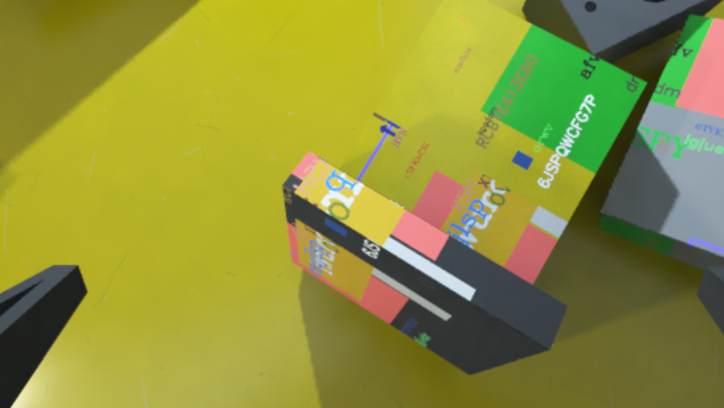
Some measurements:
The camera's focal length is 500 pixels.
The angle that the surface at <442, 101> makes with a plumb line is 90 deg.
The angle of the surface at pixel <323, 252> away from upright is 21 deg.
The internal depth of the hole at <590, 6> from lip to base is 3 mm.
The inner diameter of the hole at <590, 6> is 6 mm.
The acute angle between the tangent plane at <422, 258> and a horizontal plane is 21 deg.
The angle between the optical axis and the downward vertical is 8 deg.
